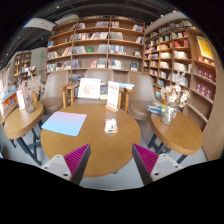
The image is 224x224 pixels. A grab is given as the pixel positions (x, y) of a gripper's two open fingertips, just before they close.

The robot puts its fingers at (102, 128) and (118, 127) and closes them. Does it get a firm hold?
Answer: Yes

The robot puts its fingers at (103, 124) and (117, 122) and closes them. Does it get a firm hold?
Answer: Yes

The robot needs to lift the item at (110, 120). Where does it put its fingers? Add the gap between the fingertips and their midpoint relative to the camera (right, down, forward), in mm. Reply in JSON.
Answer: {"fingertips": [[102, 127], [118, 127]], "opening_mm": 86, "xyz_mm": [-8, 85, 468]}

